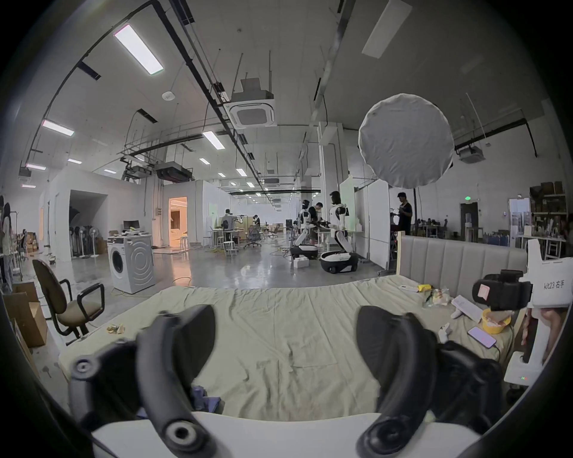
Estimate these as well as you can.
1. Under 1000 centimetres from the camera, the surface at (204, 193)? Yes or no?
Yes
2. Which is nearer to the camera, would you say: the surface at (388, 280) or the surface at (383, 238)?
The surface at (388, 280)
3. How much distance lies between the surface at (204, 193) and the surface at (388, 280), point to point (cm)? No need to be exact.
730 centimetres
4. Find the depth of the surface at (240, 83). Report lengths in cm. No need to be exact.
378 centimetres
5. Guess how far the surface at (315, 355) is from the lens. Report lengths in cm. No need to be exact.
51 centimetres
